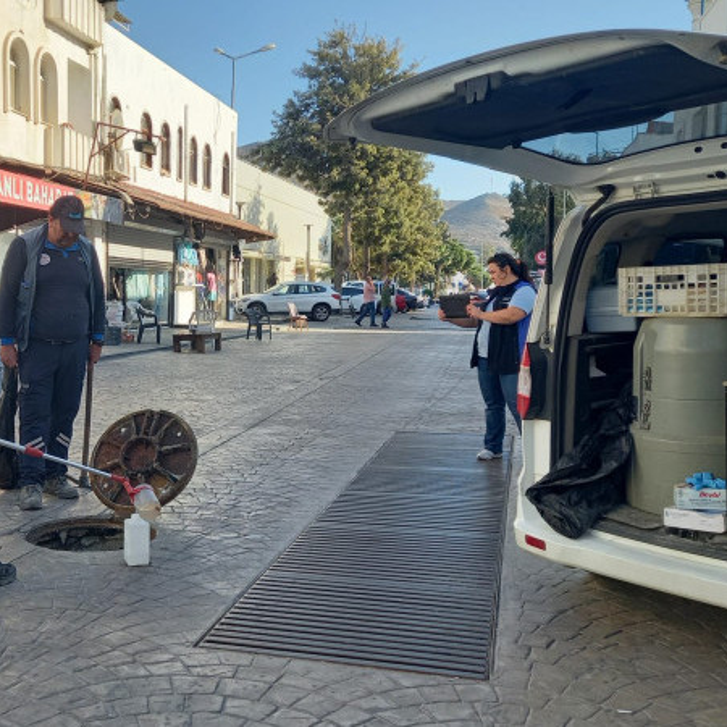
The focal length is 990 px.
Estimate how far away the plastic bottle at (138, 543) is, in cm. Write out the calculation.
Endpoints: (137, 513), (137, 566)
Physical span: about 26.2 cm
Span in the image = 566 - 513 = 53 px
Depth = focal length * physical span / span in the image = 990 * 26.2 / 53 = 489.4 cm
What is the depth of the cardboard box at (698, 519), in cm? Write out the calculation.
Endpoints: (662, 517), (726, 524)
Physical span: about 25.7 cm
Span in the image = sqrt((726 - 662)^2 + (524 - 517)^2) = 64 px
Depth = focal length * physical span / span in the image = 990 * 25.7 / 64 = 397.5 cm
